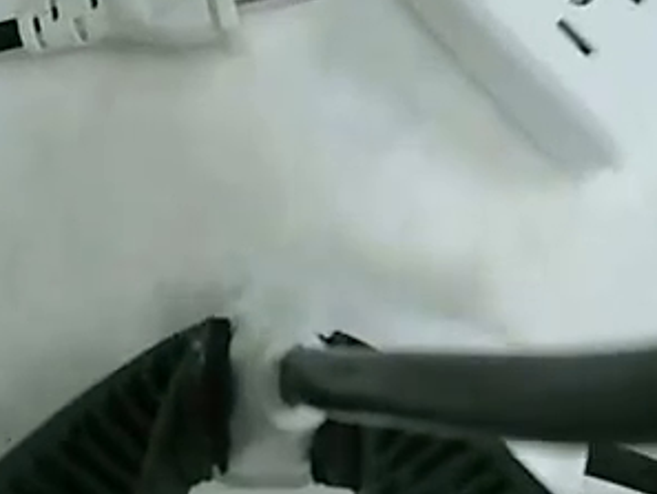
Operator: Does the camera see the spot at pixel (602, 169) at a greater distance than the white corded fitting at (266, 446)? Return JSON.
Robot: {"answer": true}
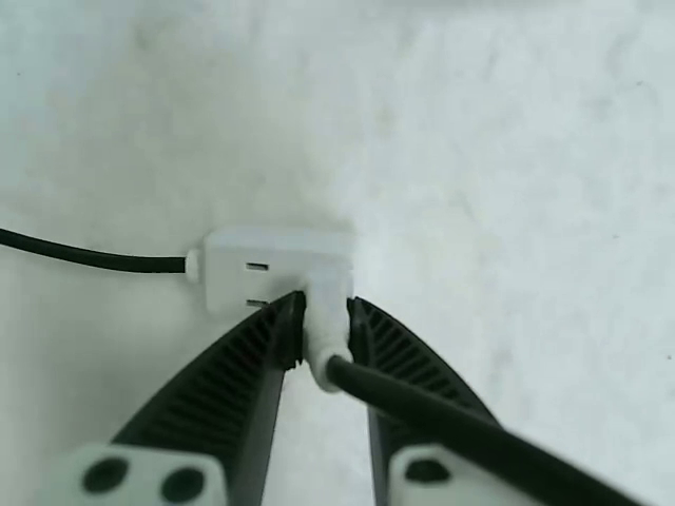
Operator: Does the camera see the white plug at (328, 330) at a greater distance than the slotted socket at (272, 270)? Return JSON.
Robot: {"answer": false}
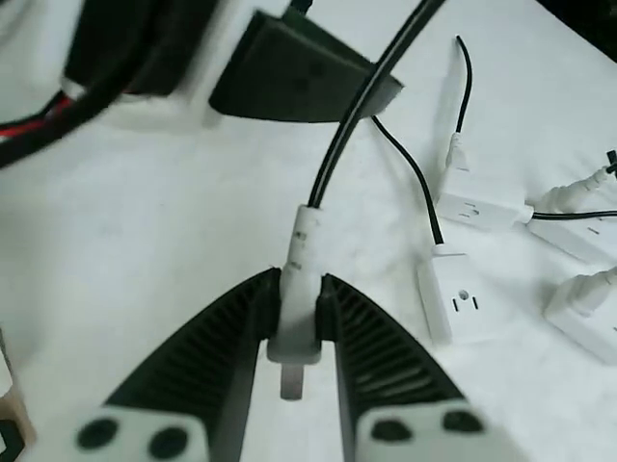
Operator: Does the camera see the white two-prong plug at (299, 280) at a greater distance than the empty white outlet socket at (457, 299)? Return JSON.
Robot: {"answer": false}
